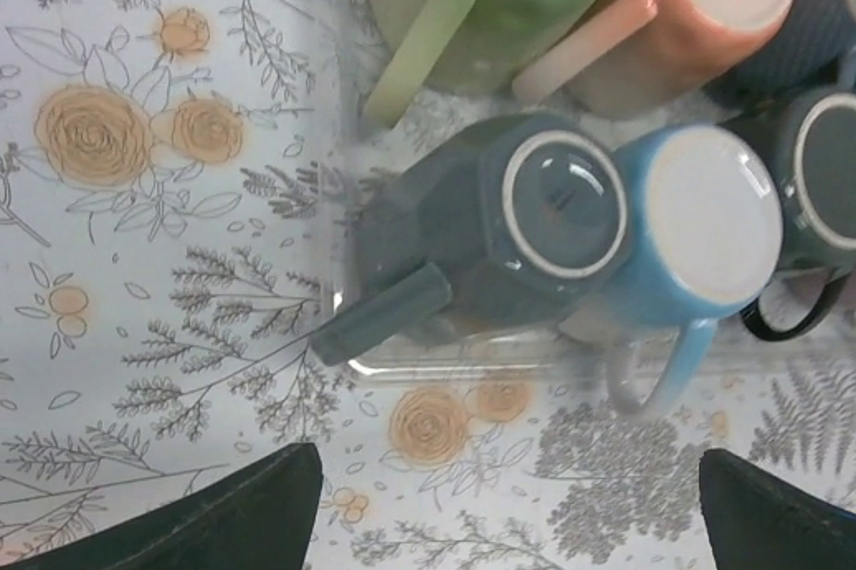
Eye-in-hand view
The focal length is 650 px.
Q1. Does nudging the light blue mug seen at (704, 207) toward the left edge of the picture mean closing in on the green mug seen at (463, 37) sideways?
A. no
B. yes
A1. B

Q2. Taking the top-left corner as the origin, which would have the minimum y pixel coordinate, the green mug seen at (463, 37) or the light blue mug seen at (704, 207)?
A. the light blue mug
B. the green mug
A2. B

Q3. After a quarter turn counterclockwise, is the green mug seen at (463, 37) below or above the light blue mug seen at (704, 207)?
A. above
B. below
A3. B

